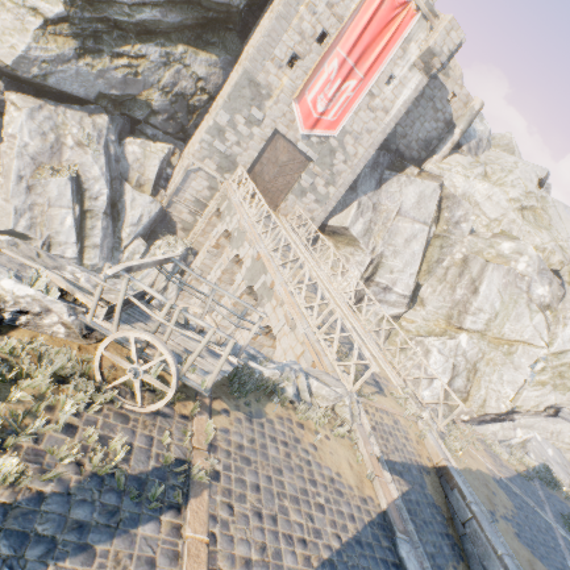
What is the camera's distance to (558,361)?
25408 mm

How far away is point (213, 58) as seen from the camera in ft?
79.5

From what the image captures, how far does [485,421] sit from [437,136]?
2073 cm

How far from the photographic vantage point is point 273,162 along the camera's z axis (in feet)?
86.5

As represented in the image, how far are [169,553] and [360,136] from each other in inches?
1018

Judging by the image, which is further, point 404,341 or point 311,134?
point 404,341

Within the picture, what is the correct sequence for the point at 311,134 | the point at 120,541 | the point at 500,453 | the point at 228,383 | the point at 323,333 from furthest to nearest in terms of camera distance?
the point at 311,134
the point at 500,453
the point at 323,333
the point at 228,383
the point at 120,541

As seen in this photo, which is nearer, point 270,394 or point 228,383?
point 228,383

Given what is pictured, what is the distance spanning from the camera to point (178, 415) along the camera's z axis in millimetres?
6694

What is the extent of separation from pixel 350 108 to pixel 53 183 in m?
16.2

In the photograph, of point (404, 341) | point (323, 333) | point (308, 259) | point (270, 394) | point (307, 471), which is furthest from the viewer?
point (404, 341)

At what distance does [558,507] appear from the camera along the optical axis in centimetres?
1436

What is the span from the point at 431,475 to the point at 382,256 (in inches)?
814

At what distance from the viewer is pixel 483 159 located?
32618mm

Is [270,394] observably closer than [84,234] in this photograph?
Yes

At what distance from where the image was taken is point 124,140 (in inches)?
974

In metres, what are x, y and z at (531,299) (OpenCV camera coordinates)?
(16.92, 0.98, 27.10)

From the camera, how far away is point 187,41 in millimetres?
23687

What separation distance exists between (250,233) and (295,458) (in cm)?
1351

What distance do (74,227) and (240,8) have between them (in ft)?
45.4

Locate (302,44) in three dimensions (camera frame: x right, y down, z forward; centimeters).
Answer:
(108, -1247, 2352)

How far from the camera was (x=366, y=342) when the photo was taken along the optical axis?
52.8 ft

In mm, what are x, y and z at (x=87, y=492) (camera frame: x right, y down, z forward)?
(-2175, 2336, 4785)
